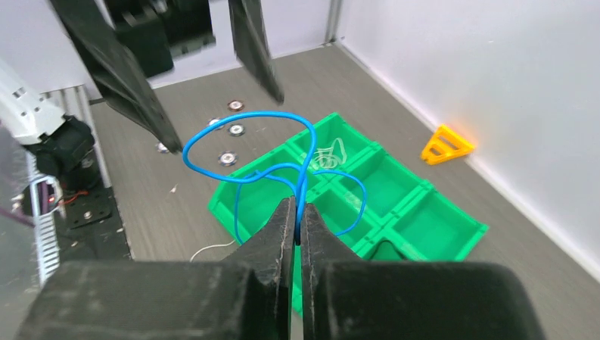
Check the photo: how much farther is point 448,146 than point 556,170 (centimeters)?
Roughly 14 centimeters.
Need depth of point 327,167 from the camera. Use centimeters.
Roughly 69 centimeters.
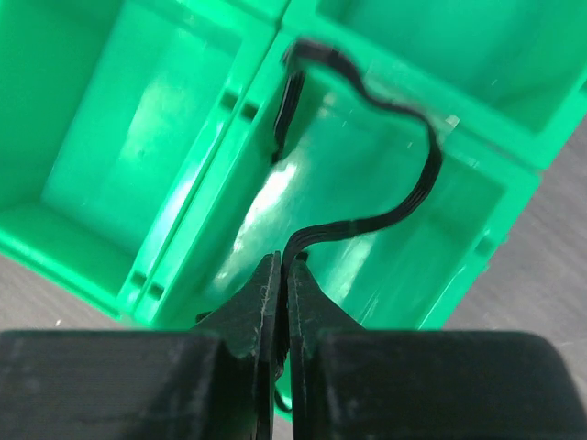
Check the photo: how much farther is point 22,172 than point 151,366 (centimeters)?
Roughly 20 centimeters.
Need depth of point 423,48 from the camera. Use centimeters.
Roughly 22 centimeters.
